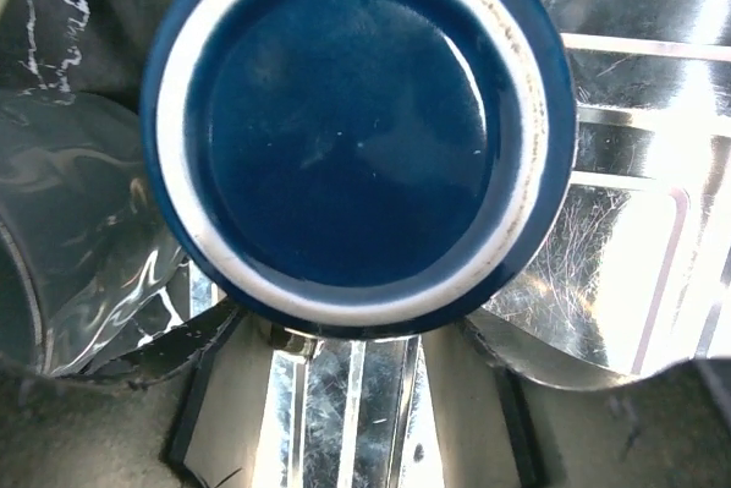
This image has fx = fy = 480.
[request] The dark blue mug at (348,115) is staying where it is; to get the metal tray at (654,164) there, must it go farther from the camera or closer to it?
[reply] Closer
[request] From the camera's perspective, does the metal tray at (654,164) sit right or left of the hand?
[reply] Right
[request] With the dark blue mug at (348,115) as the reference, is the metal tray at (654,164) to its left or right in the image?
[reply] Right
